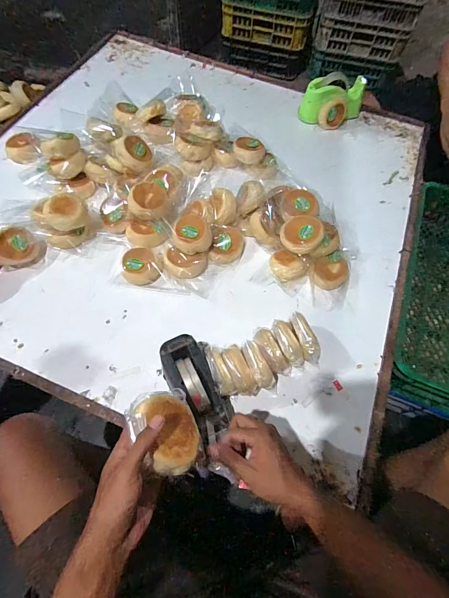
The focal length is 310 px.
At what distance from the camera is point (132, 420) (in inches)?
14.44

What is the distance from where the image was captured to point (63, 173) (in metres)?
0.78

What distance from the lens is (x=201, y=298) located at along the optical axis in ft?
2.31

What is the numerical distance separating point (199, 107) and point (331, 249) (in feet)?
1.99

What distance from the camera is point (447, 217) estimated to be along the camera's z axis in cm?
79.7

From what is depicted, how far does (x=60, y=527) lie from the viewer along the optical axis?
45.3 centimetres

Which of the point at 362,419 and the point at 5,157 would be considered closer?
the point at 362,419

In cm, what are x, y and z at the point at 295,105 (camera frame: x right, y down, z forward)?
(23.9, -65.4, 104.8)

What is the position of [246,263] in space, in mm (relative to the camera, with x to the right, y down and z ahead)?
(52, -84, 743)

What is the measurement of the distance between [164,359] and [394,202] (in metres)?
0.75

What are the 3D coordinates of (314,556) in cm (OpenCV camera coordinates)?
(12.2, 35.1, 43.0)

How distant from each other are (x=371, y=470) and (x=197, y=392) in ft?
1.11

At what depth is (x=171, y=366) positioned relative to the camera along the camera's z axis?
0.55 m

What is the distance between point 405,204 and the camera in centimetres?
84.4

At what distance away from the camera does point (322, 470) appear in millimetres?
568

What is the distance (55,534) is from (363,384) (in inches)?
22.39

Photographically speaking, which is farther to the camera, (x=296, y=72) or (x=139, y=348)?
(x=296, y=72)

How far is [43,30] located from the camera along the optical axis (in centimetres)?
137.0

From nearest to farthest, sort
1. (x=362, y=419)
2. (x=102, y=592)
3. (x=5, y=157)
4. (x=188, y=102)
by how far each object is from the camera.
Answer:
(x=102, y=592), (x=362, y=419), (x=5, y=157), (x=188, y=102)

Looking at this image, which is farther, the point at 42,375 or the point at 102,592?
the point at 42,375

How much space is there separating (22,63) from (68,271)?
1257mm

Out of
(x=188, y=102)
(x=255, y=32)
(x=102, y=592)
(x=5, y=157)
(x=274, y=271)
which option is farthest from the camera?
(x=255, y=32)

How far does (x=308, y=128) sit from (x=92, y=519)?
112.5 centimetres
